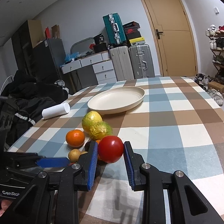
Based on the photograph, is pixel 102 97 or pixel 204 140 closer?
pixel 204 140

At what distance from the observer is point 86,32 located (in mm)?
2027

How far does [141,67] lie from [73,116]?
1749 millimetres

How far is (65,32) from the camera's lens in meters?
2.055

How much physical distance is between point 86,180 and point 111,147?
5.4cm

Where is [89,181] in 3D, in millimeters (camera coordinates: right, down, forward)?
(-15, 46, 64)

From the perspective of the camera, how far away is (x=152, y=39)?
1932 mm

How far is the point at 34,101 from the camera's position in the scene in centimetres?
69.7

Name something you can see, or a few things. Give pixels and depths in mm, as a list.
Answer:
- table stand suitcases (141, 61): 1760 mm
- white paper roll (56, 111): 434 mm

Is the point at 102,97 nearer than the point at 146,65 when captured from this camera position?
Yes

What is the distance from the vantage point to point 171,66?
2168 mm

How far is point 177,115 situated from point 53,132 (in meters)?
0.376

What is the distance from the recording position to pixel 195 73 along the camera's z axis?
6.694 ft

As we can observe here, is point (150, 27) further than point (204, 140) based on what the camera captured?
Yes

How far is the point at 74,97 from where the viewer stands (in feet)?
2.179

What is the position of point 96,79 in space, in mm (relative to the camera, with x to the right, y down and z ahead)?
(-334, -710, 2342)

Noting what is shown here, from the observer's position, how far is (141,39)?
1.704m

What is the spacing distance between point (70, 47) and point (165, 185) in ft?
9.485
